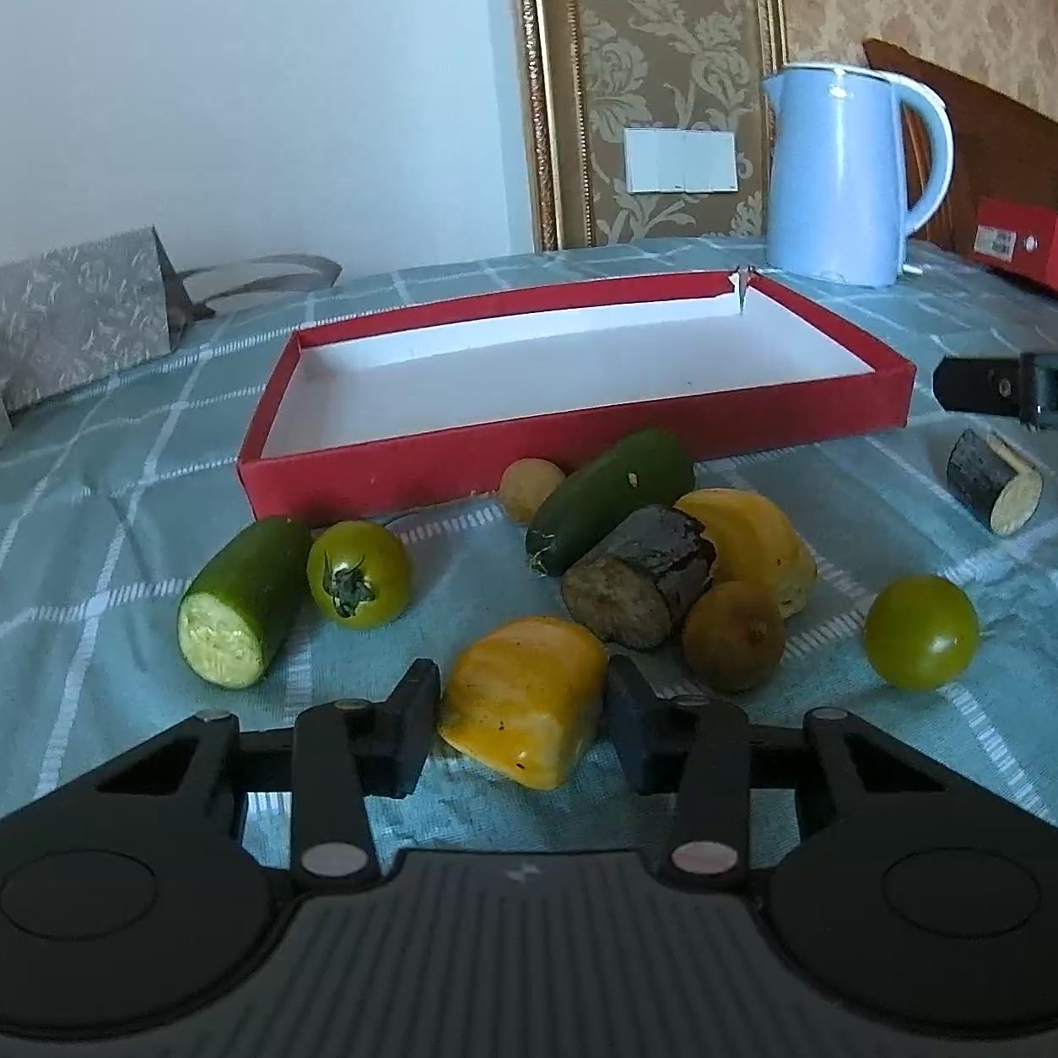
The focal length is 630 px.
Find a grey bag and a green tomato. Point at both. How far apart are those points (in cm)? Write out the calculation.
Grey bag: at (47, 321), depth ~ 41.4 cm
Green tomato: at (359, 574), depth ~ 18.3 cm
Difference across the image ~ 41.2 cm
Depth difference = 41.4 - 18.3 = 23.1 cm
Total distance = sqrt(difference across the image**2 + depth difference**2) = sqrt(41.2**2 + 23.1**2) = 47.2 cm
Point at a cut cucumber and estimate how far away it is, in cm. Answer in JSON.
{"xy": [245, 599], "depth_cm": 17.3}
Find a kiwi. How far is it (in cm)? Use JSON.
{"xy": [735, 637], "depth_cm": 15.8}
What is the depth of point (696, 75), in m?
0.674
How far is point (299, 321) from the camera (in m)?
0.515
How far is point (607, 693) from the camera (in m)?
0.131
